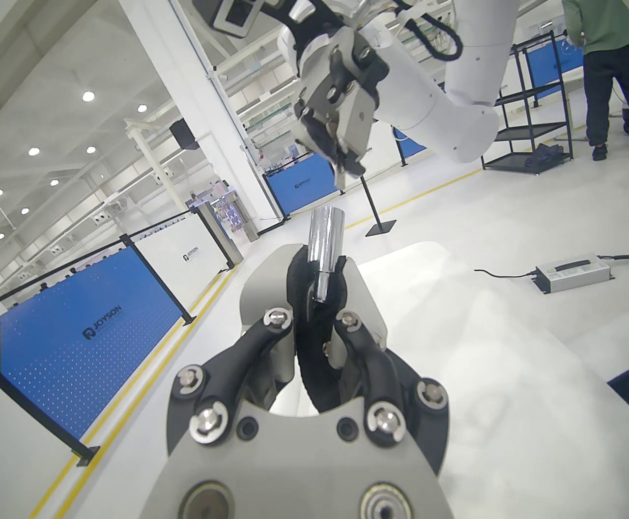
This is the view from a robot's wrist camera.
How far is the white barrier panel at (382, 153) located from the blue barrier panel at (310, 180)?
1579 mm
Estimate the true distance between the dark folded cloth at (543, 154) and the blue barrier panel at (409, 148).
3014 mm
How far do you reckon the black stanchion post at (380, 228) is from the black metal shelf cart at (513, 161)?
1575 mm
